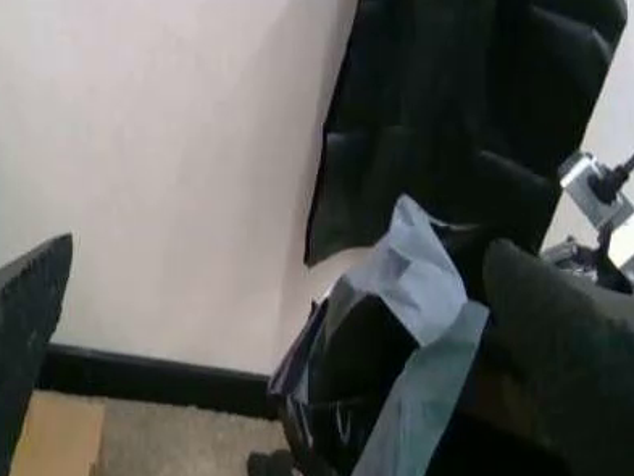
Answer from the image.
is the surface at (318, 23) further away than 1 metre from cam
No.
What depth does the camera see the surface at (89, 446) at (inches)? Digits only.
18.7
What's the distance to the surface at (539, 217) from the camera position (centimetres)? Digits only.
59.4
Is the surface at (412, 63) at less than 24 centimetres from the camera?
No.
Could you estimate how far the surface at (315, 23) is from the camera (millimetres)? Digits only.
539
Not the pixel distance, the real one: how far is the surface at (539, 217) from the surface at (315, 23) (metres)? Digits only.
0.281
